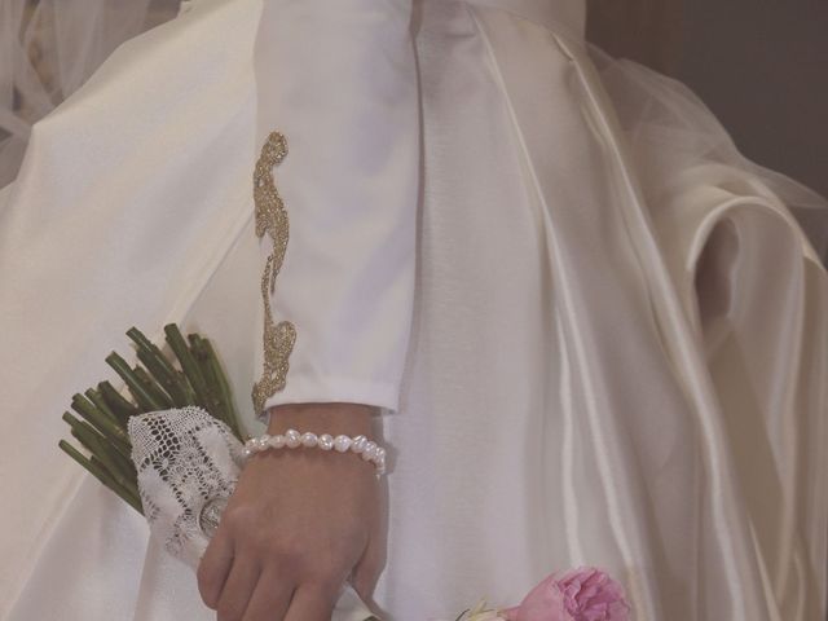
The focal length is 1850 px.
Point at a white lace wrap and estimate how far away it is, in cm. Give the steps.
Pixel: (183, 474)
Endpoints: (183, 408), (188, 564)
Size in the image = sqrt((188 - 183)^2 + (564 - 408)^2) = 156 px
True size ≈ 7.1 cm
Distance from the camera = focal length * true size / size in the image = 1850 * 7.1 / 156 = 84.2 cm
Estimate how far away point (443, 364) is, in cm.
88.9
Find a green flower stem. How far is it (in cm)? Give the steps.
Pixel: (223, 388)
Endpoints: (206, 339), (241, 440)
Size in the image = sqrt((241 - 206)^2 + (440 - 339)^2) = 107 px
True size ≈ 5.2 cm
Distance from the camera = focal length * true size / size in the image = 1850 * 5.2 / 107 = 89.9 cm
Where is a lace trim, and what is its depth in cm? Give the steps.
Pixel: (280, 238)
Endpoints: (261, 409), (272, 132)
Size in the image = sqrt((272 - 261)^2 + (409 - 132)^2) = 277 px
True size ≈ 13.3 cm
Distance from the camera = focal length * true size / size in the image = 1850 * 13.3 / 277 = 88.8 cm
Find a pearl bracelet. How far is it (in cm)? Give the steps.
Pixel: (320, 443)
Endpoints: (247, 440), (384, 452)
Size in the image = sqrt((384 - 247)^2 + (452 - 440)^2) = 138 px
True size ≈ 6.3 cm
Distance from the camera = focal length * true size / size in the image = 1850 * 6.3 / 138 = 84.5 cm
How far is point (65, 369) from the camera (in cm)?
90.8
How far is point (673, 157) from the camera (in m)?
1.112
